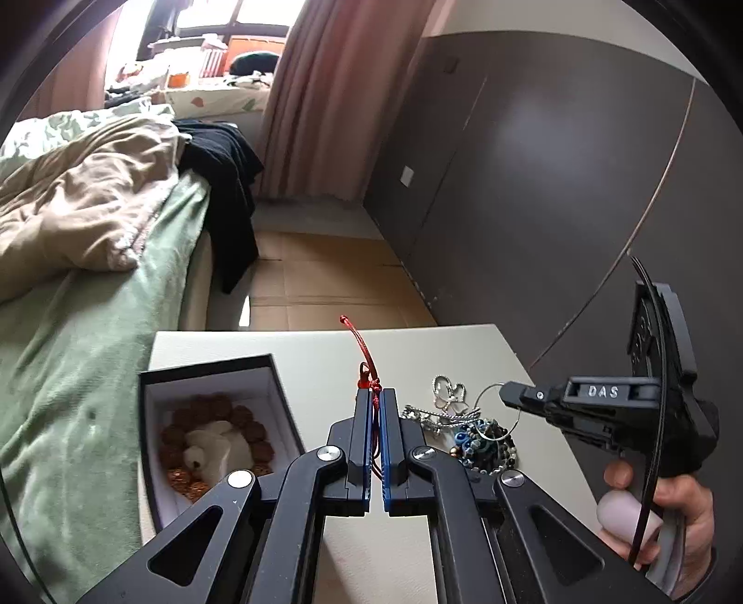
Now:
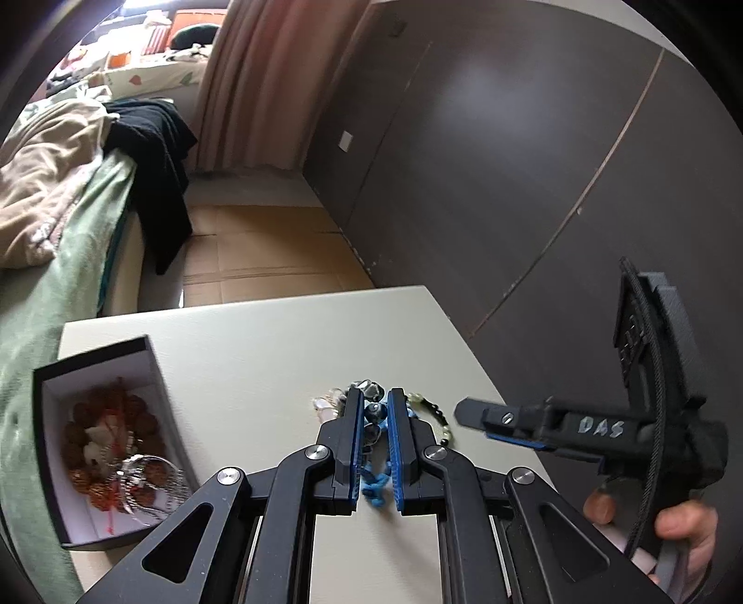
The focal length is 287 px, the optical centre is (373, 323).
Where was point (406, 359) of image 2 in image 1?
[480, 388]
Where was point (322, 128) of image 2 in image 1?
[383, 161]
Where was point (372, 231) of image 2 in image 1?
[434, 266]
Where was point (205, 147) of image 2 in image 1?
[269, 174]
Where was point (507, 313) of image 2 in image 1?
[561, 350]
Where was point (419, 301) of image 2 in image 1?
[488, 338]
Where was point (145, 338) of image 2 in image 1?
[269, 356]
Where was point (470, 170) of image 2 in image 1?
[528, 210]
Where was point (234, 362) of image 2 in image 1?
[336, 382]
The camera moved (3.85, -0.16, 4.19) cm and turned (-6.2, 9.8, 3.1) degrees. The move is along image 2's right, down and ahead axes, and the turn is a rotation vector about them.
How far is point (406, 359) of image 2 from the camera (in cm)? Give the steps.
In image 1: (480, 388)
Lens distortion: too large to triangulate
Depth ~ 28.9 cm
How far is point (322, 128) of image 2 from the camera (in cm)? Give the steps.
In image 1: (383, 161)
Lens distortion: too large to triangulate
Depth ~ 126.1 cm
